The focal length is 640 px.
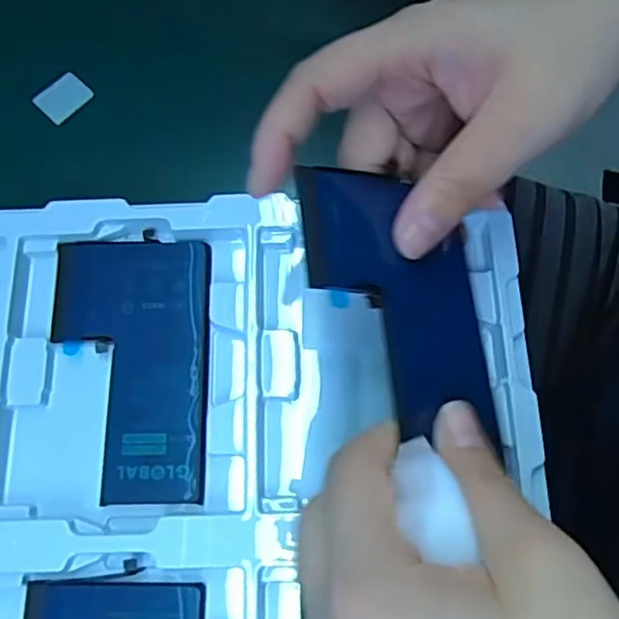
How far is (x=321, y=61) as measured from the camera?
212 mm

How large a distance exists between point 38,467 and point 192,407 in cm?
6.6

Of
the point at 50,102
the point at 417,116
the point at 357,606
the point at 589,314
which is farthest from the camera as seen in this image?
the point at 589,314

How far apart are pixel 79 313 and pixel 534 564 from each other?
20.1 cm

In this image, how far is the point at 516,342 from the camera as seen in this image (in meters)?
0.260

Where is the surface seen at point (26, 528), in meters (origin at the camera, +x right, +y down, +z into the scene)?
(-0.105, 0.081, 0.239)

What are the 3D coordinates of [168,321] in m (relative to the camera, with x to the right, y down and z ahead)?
(-0.059, 0.005, 0.268)

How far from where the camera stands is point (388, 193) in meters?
0.232

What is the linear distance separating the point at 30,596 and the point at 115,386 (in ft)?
0.271

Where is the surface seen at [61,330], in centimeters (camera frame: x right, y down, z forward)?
(-10.5, 0.9, 27.2)

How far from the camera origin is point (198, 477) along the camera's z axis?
250mm

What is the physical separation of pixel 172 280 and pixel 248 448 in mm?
78

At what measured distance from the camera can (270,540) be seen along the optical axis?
235mm

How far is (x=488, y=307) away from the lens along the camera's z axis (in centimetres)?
26.5

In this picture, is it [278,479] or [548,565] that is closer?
[548,565]

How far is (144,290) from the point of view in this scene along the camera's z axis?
27.3 centimetres

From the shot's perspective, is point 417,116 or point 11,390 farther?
point 11,390

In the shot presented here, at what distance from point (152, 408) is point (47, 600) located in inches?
3.09

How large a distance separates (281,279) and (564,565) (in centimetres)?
15.8

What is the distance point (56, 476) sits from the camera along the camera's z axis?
0.841 feet

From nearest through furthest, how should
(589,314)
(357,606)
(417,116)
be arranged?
(357,606)
(417,116)
(589,314)

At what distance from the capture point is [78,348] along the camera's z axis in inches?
10.56

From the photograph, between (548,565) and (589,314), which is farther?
(589,314)
